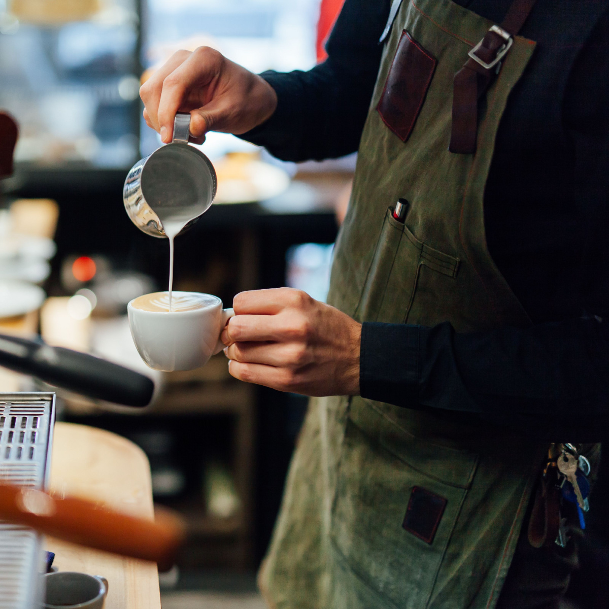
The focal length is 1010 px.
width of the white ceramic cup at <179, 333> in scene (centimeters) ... 10.3
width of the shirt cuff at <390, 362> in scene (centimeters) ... 7.8
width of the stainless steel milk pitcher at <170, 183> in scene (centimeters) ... 8.9
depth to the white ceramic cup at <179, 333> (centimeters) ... 98.1
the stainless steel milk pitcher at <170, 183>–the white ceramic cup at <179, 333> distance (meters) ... 0.173
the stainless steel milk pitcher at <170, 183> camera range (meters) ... 1.056
